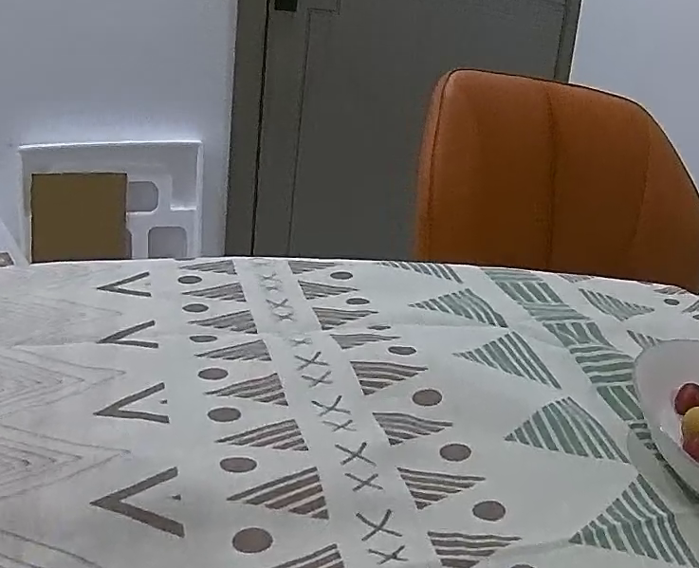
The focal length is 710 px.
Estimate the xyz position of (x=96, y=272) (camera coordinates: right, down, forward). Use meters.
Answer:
(-0.203, -0.013, 0.546)

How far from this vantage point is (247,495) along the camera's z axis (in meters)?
0.325

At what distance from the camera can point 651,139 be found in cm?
93.6

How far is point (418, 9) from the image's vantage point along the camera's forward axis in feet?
5.507

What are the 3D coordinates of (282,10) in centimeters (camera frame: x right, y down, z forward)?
(-14.5, -66.6, 161.7)

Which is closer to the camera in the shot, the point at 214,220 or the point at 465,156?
the point at 465,156

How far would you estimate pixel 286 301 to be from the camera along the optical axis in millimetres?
530

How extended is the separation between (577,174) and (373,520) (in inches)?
28.52

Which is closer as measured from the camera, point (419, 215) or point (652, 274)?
point (419, 215)

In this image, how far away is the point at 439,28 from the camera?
1.710 m

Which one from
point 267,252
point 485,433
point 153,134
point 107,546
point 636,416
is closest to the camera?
point 107,546

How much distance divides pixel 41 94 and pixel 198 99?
0.385 metres

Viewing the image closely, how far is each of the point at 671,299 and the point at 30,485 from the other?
59.6 cm

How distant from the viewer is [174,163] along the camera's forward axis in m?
1.694

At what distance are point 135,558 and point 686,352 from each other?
402mm

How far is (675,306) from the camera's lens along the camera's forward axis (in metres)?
0.638

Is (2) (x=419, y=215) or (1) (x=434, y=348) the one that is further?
(2) (x=419, y=215)

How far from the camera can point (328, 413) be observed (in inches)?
15.65

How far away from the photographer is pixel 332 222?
185.5 centimetres

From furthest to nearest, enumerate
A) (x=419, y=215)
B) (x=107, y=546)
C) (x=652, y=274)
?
1. (x=652, y=274)
2. (x=419, y=215)
3. (x=107, y=546)

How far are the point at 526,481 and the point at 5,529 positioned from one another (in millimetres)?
273

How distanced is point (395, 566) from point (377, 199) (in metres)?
1.591

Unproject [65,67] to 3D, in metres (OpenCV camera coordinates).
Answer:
(-0.658, -0.546, 1.555)
